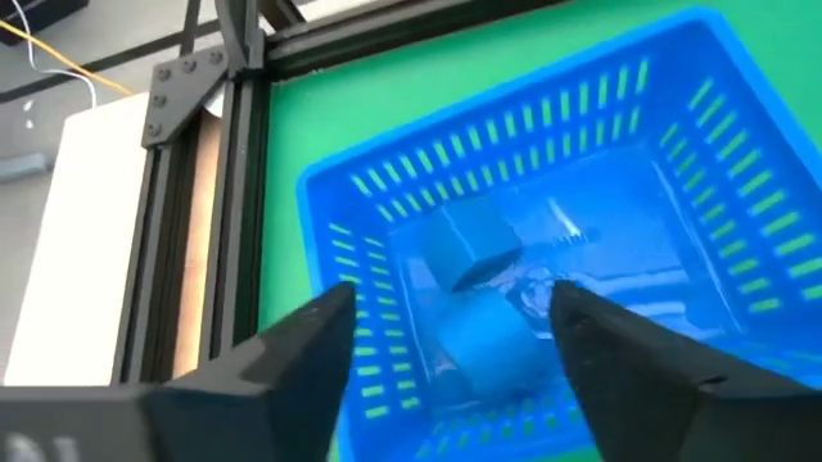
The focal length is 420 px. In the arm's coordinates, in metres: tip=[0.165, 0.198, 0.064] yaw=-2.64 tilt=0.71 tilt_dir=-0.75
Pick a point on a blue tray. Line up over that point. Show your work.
Blue tray: at (617, 116)
Where the gripper would land: (480, 329)
Gap right in the image: about 0.062 m
Gap up in the image: about 0.084 m
Image right, in the arm's axes = (cos(yaw), sin(yaw)) = (cos(-2.64), sin(-2.64)) = (-0.877, -0.481)
Image up, in the arm's axes = (-sin(yaw), cos(yaw)) = (0.481, -0.877)
Move = gap right * image right + gap up * image up = 0.062 * (-0.877, -0.481) + 0.084 * (0.481, -0.877) = (-0.014, -0.103) m
Goal = tip + move = (0.165, 0.198) + (-0.014, -0.103) = (0.151, 0.095) m
Distance to move = sqrt((-0.014)^2 + (-0.103)^2) = 0.104 m
Already lined up (within 0.02 m)? 0.104 >= 0.02, so no
